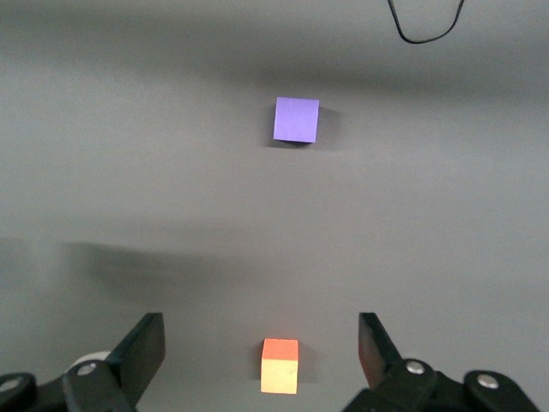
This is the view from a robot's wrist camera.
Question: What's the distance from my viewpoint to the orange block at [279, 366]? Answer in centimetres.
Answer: 54.2 centimetres

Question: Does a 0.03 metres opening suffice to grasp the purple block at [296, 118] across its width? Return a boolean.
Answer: false

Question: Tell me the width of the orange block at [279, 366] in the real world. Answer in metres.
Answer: 0.062 metres

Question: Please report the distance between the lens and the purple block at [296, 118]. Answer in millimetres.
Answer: 476 millimetres

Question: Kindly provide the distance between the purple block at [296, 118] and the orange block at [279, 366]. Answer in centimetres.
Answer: 39.5 centimetres

